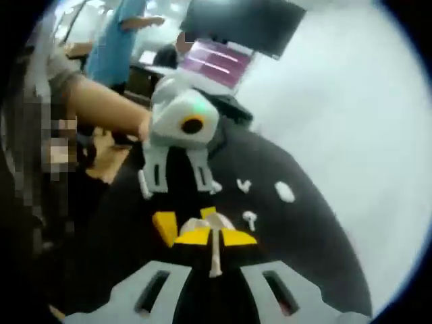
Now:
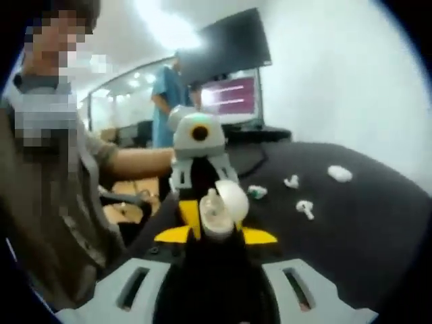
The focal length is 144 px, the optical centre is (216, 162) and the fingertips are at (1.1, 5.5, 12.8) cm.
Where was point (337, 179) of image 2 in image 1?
[281, 196]
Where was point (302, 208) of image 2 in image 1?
[248, 218]
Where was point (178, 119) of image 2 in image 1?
[171, 95]
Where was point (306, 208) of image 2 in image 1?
[250, 220]
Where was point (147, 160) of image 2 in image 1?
[108, 107]
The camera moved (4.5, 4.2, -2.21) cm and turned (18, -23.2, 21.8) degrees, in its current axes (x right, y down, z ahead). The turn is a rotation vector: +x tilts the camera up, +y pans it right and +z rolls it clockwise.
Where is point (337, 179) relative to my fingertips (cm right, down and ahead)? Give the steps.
Match in image 1: (281, 196)
Lens distortion: too large to triangulate
Depth by eye: about 21.1 cm
Right of the camera: about 24.4 cm
Down from the camera: about 3.3 cm
From the fingertips = (right, down, depth) - fingertips = (24.4, 3.3, 21.1) - (1.1, 5.5, 12.8) = (23.3, -2.2, 8.3) cm
Would the fingertips close on that exact spot? no
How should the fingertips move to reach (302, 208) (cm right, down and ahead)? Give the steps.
Match in image 1: (248, 218)
Lens distortion: too large to triangulate
Depth by eye: about 15.2 cm
Right of the camera: about 10.9 cm
Down from the camera: about 5.8 cm
From the fingertips = (right, down, depth) - fingertips = (10.9, 5.8, 15.2) - (1.1, 5.5, 12.8) = (9.8, 0.3, 2.4) cm
Would the fingertips close on that exact spot? no
